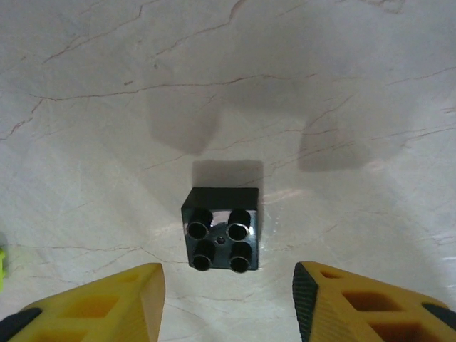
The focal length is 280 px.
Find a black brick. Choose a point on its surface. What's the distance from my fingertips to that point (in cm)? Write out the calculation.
Where the fingertips would meet: pixel (229, 277), depth ≈ 9.3 cm
Black brick: pixel (221, 229), depth ≈ 11.7 cm
Ahead = object depth − fingertip depth = 11.7 − 9.3 = 2.4 cm
Right of the fingertips ≈ -0.3 cm
Down from the fingertips ≈ -1.1 cm
Distance = √(ahead² + right² + down²) = √(2.4² + (-0.3)² + (-1.1)²) = 2.7 cm
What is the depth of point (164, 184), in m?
0.13
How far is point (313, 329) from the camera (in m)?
0.07
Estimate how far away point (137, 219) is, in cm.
14.4
